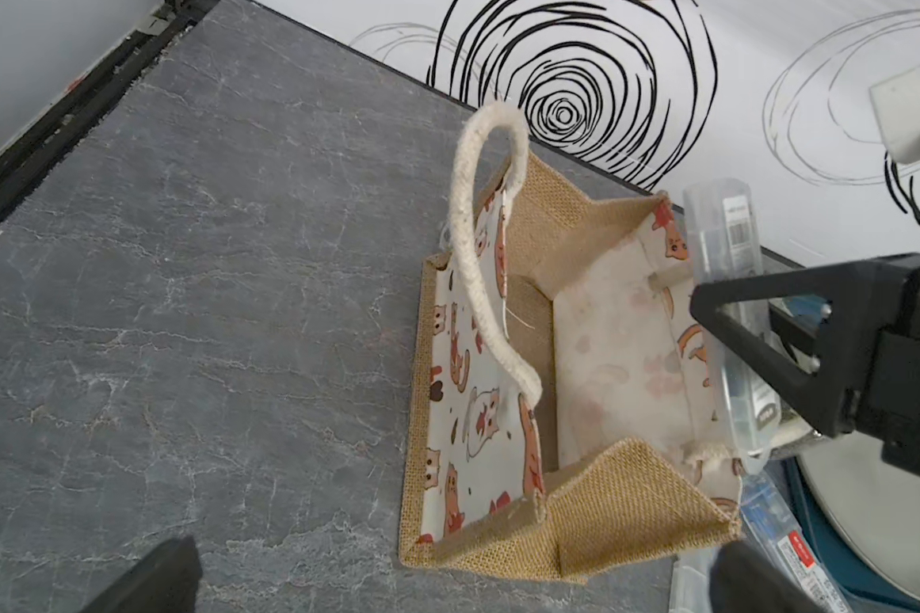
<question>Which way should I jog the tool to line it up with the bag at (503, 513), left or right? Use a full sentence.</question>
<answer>For alignment with the bag at (503, 513), the direction of travel is right.</answer>
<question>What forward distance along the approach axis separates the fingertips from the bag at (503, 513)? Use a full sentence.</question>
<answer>Ignoring sideways offset, the bag at (503, 513) is ahead of the fingertips along the gripper's axis by 0.106 metres.</answer>
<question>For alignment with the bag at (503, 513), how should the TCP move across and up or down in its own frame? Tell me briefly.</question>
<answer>Shift 0.023 metres right and 0.121 metres down.</answer>
